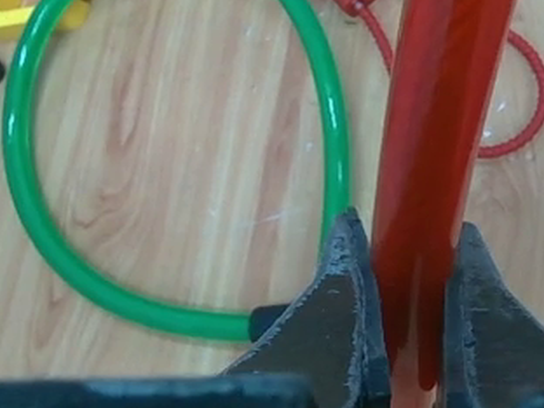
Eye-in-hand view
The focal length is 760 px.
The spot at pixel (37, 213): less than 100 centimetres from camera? yes
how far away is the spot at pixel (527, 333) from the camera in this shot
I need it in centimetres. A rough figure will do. 9 centimetres.
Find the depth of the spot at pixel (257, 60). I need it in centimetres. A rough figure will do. 38 centimetres, roughly.
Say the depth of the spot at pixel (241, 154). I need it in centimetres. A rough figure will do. It's 37 centimetres away.
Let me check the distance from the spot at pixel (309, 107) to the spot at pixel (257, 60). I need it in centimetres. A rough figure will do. They're about 4 centimetres apart.
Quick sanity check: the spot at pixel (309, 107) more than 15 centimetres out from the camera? yes
